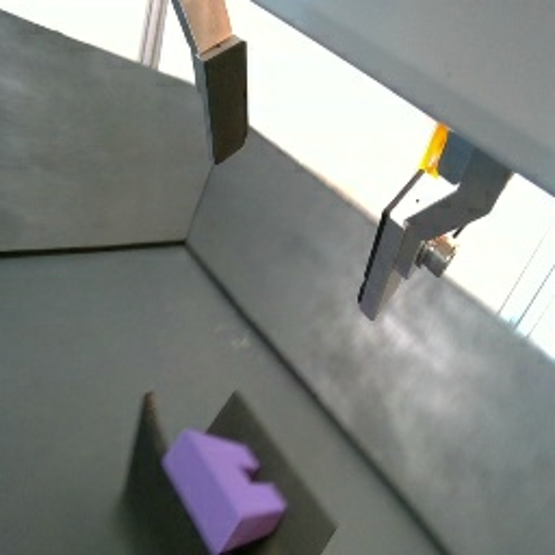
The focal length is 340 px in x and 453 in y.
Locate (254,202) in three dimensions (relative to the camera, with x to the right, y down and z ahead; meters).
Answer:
(-0.026, -0.092, 0.539)

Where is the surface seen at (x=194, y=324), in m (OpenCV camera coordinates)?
(-0.095, 0.041, 0.418)

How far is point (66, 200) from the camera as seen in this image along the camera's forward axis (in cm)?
40.6

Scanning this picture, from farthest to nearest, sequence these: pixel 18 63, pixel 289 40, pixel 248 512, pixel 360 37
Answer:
pixel 289 40 → pixel 18 63 → pixel 248 512 → pixel 360 37

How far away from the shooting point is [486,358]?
15.11 inches

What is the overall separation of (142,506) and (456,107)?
25.1 cm

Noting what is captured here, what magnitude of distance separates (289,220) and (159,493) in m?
0.356

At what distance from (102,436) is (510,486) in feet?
1.255

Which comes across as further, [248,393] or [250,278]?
[250,278]

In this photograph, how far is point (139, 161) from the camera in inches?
19.08

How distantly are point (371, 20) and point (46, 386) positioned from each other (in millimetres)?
313

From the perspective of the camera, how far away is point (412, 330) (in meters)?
0.412

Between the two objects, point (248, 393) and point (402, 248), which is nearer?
point (402, 248)

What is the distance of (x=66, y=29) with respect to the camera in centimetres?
77.0

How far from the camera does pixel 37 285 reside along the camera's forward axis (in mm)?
355

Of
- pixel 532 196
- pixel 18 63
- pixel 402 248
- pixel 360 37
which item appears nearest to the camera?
pixel 360 37

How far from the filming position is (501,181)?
7.9cm

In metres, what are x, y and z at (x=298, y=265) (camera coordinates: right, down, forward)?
(0.038, -0.015, 0.478)

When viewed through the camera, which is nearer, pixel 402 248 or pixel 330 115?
pixel 402 248

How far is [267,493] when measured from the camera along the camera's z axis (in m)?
0.250

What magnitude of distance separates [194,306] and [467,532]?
13.82 inches

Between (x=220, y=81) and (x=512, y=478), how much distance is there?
39.0 cm

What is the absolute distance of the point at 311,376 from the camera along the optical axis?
16.24 inches
